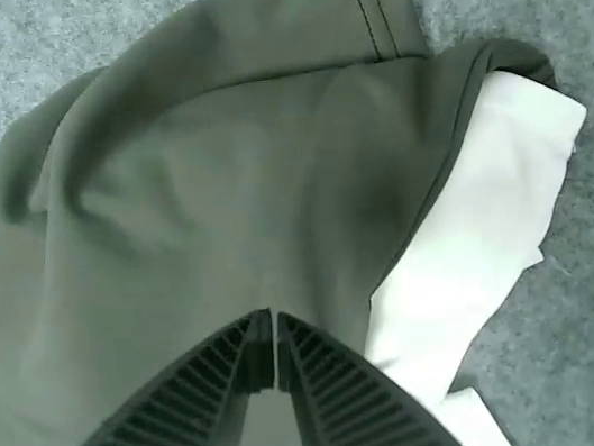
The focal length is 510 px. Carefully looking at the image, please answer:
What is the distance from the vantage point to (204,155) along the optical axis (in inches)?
6.75

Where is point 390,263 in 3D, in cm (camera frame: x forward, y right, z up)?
(16.8, 3.1, -1.3)

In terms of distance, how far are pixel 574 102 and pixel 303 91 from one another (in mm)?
98

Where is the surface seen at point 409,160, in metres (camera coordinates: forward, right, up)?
(0.164, 0.036, 0.020)

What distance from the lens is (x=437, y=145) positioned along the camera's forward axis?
16.4 cm

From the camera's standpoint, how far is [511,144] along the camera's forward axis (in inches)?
6.96

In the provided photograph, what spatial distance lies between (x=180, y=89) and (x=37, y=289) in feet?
0.29

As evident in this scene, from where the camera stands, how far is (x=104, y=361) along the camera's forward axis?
169 mm

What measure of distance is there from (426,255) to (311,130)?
0.06 m

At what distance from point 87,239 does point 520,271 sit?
0.503 feet

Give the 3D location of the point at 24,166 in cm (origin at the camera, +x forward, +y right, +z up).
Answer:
(18.8, -10.0, 2.0)

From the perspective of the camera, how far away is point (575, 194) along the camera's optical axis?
0.20 meters

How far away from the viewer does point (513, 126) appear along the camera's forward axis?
178 mm

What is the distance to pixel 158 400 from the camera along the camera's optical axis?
0.10 meters

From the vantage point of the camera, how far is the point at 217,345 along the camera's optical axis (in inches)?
4.62

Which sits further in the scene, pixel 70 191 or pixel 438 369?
pixel 438 369

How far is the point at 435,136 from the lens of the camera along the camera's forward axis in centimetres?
16.4

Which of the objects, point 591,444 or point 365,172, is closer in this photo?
point 365,172

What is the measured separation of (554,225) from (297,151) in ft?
0.36

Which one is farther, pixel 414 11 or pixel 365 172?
pixel 414 11

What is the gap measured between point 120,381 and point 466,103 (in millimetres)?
147
